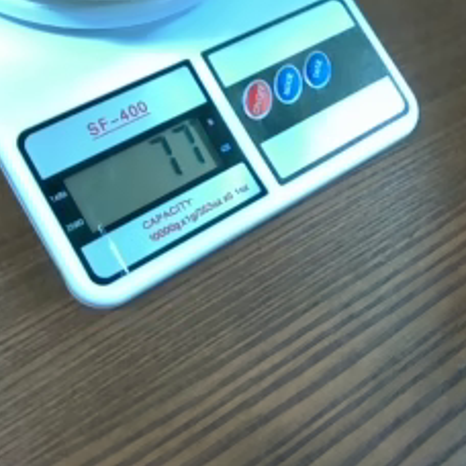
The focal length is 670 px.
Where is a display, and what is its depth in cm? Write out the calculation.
Position in the image: (166, 158)
Endpoints: (78, 206), (207, 139)
Size in pixels = sqrt((207 - 78)^2 + (206 - 139)^2) = 145 px
True size: about 5.0 cm
Depth = focal length * true size / size in pixels = 670 * 5.0 / 145 = 23.1 cm
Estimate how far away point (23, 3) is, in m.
0.21
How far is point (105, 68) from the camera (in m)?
0.23
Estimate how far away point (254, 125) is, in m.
0.24
